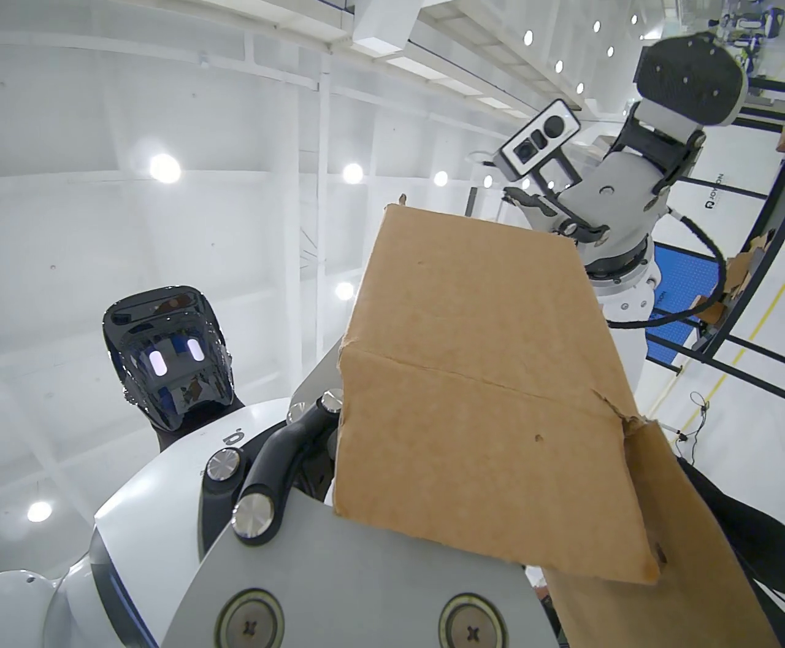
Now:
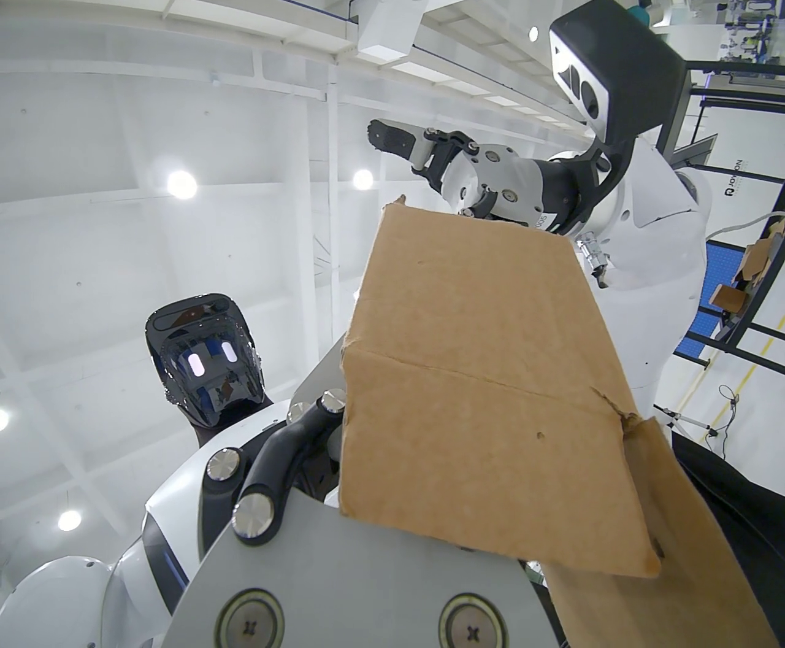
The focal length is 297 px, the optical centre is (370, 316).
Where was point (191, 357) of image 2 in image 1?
[153, 355]
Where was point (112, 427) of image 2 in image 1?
[84, 417]
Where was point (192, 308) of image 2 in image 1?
[156, 301]
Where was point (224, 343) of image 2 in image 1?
[191, 340]
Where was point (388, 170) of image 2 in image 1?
[378, 166]
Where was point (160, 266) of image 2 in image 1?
[138, 252]
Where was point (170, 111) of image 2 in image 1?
[155, 92]
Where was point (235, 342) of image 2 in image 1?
[203, 339]
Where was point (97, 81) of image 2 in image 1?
[80, 57]
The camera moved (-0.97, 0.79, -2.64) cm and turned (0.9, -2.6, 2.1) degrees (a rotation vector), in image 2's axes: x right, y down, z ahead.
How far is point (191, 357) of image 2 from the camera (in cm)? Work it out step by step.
Match in image 1: (153, 355)
Lens distortion: small
With the camera's turn undone = (153, 355) rotated by (-0.9, 2.6, -2.1) degrees = (174, 366)
Disparity in x = 174 - 191 = -17 px
Pixels from centre = 174 - 370 = -196 px
Depth = (focal length * move right - pixels from centre * move ahead) / disparity = (297 * (-0.97) - (-196) * (-2.64)) / (-17) = (-288.09 - 517.44) / (-17) = -805.53 / (-17) = 47.4 cm
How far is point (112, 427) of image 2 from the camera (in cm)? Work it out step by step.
Match in image 1: (84, 417)
Lens distortion: small
With the camera's turn undone = (84, 417) rotated by (-0.9, 2.6, -2.1) degrees = (111, 428)
Disparity in x = 111 - 112 = -1 px, too small to triangulate
Estimated depth ~ 359.2 cm
